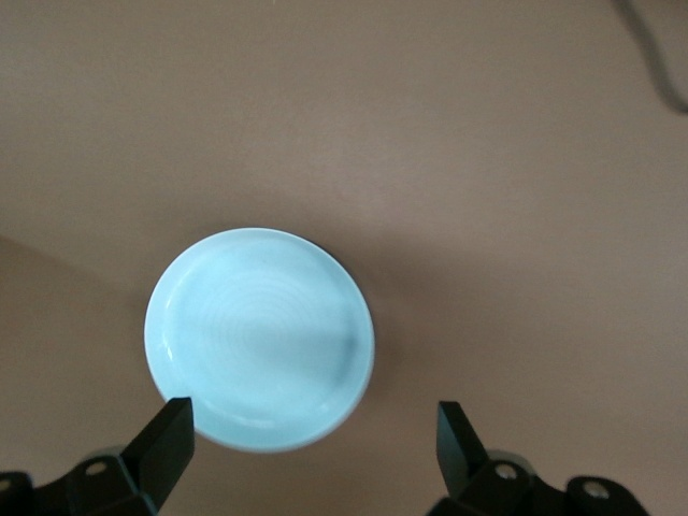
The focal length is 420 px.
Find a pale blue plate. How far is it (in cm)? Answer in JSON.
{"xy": [259, 325], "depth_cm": 34.2}
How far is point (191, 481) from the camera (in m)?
0.367
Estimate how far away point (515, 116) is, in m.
0.314
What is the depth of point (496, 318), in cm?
33.4
